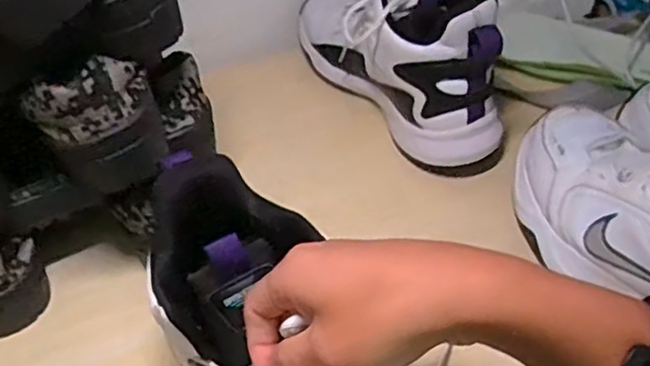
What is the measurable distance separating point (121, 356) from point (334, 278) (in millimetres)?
238

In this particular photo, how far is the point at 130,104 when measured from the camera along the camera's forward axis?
397mm

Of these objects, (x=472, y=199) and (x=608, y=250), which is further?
(x=472, y=199)

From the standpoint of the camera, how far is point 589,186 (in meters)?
0.45

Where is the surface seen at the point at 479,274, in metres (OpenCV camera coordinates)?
(0.065, 0.039, 0.264)

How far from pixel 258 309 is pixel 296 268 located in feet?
0.13

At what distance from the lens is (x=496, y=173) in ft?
1.79

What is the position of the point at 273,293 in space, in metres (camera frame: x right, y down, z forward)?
(-0.025, 0.054, 0.305)

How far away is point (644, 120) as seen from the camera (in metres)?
0.53

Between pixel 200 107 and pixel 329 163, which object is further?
pixel 329 163

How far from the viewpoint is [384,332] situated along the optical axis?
267 millimetres

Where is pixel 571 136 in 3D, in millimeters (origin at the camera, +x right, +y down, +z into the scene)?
(187, -34, 490)

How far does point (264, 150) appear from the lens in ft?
1.95

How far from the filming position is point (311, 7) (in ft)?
2.26

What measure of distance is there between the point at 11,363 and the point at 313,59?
0.41 metres

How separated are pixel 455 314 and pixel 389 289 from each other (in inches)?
1.16

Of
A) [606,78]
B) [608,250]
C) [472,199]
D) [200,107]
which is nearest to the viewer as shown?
[608,250]

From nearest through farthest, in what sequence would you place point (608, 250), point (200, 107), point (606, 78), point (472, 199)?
point (608, 250) → point (200, 107) → point (472, 199) → point (606, 78)

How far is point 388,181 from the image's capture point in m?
0.56

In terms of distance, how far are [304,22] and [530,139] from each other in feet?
0.92

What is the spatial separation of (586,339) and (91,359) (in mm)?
345

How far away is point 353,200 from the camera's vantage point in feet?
1.80
